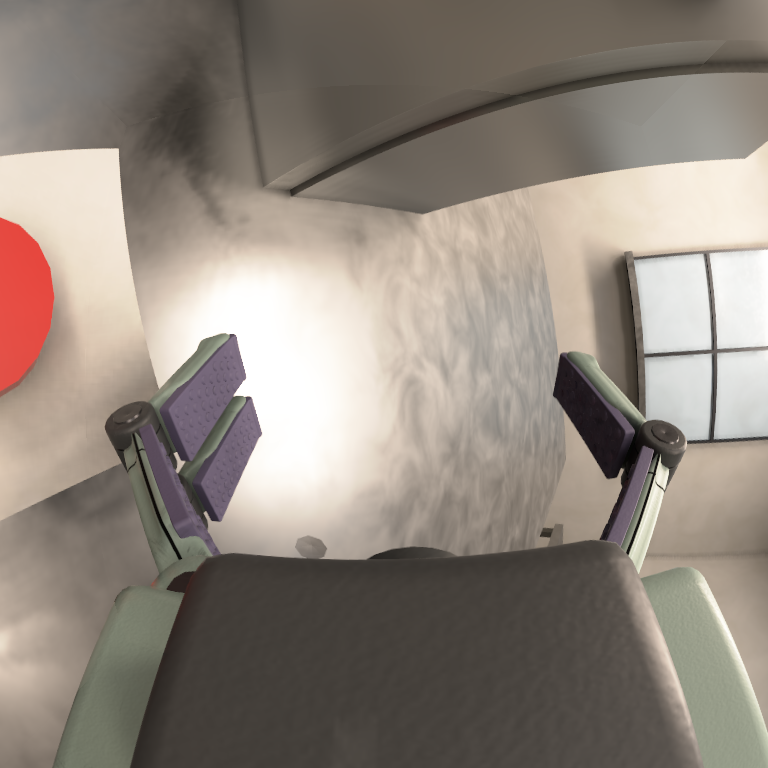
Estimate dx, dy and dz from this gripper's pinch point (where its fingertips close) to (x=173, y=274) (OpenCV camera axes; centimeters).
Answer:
(-10.5, -5.1, 2.2)

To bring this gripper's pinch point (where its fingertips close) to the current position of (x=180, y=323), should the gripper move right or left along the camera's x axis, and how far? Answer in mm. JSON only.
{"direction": "left", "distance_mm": 101}

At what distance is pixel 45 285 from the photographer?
7.0cm

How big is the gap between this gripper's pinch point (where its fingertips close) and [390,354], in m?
0.17

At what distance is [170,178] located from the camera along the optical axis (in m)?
0.15

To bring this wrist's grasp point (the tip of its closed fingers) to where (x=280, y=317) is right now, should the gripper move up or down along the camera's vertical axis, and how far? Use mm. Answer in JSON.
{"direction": "up", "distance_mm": 38}

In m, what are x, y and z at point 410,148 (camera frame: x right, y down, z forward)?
(0.014, -0.125, 0.175)

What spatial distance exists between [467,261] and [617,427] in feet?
1.29

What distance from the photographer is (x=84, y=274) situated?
101 mm

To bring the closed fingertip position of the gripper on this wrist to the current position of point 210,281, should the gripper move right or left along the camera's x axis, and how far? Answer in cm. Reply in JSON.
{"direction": "left", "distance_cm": 9.3}

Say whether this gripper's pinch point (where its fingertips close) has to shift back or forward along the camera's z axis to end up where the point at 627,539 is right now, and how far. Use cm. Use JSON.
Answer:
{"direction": "back", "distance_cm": 7.4}

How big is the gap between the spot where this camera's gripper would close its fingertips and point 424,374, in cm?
21.0

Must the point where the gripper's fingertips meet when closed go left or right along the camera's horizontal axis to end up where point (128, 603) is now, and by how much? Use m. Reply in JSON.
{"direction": "left", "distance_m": 0.041}

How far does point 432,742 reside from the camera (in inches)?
0.48

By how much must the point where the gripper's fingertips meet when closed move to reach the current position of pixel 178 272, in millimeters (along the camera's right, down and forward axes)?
(-104, -53, 24)

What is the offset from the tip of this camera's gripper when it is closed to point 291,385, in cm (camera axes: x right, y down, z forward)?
(-6.0, 0.1, 8.1)

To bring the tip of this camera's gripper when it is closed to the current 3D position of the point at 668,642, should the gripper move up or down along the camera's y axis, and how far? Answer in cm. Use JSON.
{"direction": "down", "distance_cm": 3.0}

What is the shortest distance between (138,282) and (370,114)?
0.431 feet

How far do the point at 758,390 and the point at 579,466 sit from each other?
1556mm

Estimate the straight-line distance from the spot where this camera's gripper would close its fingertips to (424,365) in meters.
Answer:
0.21
